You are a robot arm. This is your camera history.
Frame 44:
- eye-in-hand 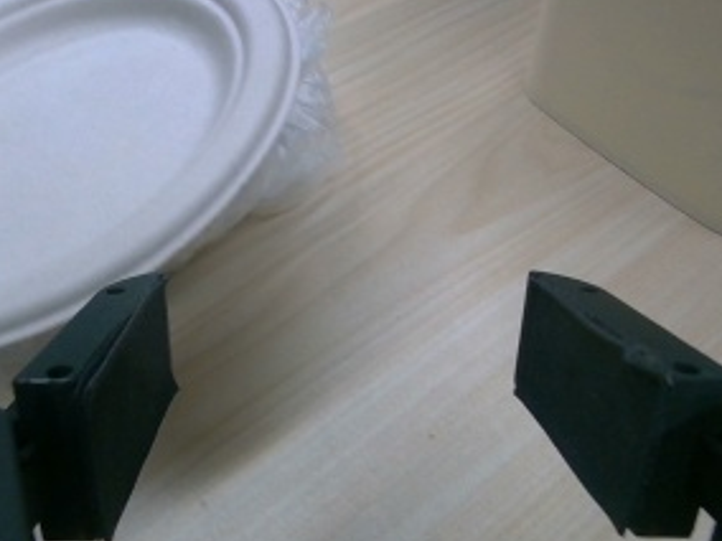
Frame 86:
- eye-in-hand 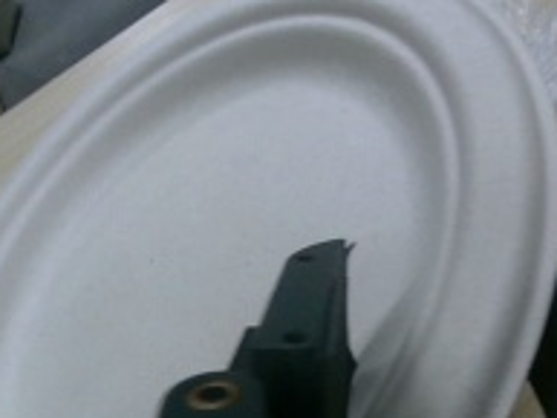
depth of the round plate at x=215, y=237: 16 centimetres
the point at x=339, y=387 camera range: 8 centimetres
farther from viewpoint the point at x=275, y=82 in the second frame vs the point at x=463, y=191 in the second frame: the point at x=275, y=82 in the second frame
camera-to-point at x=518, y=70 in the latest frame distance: 11 centimetres
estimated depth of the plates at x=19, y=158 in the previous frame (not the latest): 17 centimetres
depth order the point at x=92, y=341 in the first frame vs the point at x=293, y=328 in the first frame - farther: the point at x=293, y=328 in the first frame
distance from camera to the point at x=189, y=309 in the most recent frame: 15 centimetres
